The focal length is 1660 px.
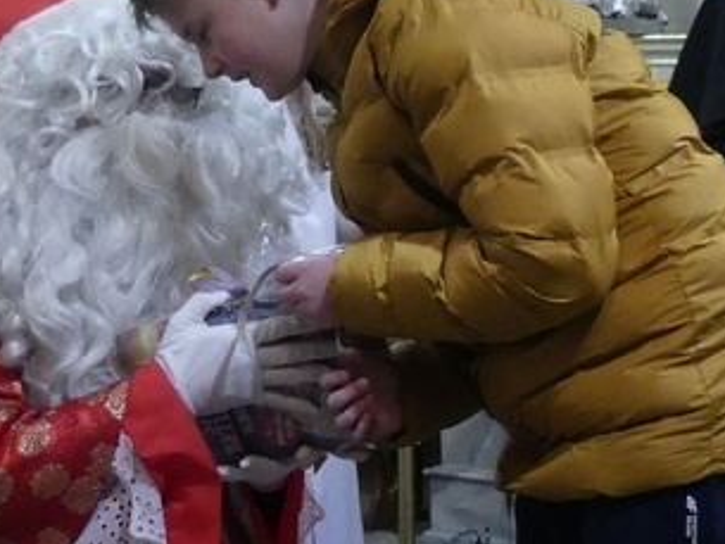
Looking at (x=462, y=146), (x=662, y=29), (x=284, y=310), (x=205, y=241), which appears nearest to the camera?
(x=462, y=146)

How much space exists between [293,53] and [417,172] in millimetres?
214

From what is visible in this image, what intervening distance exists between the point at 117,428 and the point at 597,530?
0.54m

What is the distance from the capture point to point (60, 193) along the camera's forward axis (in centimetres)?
207

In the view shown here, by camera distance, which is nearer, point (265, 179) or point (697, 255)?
point (697, 255)

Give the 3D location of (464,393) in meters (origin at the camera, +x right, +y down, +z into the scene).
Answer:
(0.12, 0.14, 1.91)

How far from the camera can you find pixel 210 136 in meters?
2.15

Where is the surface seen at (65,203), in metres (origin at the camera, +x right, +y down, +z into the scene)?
(-0.37, -0.09, 2.07)

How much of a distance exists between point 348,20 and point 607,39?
0.96 feet

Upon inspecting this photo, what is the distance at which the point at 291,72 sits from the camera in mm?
1790

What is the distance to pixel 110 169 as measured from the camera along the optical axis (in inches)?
82.7

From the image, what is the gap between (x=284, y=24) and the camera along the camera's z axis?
1.77m

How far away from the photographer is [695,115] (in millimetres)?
2677

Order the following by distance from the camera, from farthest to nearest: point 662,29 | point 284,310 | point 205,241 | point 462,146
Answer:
point 662,29, point 205,241, point 284,310, point 462,146

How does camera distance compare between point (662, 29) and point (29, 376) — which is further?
point (662, 29)

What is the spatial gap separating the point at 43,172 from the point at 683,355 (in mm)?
869

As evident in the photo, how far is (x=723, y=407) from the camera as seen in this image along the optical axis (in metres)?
1.67

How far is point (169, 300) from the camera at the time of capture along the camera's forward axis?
2123 millimetres

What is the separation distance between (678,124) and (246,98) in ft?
2.29

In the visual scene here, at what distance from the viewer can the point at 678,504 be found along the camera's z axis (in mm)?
1676

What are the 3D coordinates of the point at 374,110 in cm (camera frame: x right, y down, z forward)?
(1, -16, 166)

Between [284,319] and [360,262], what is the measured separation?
227mm

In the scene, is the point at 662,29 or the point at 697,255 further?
the point at 662,29
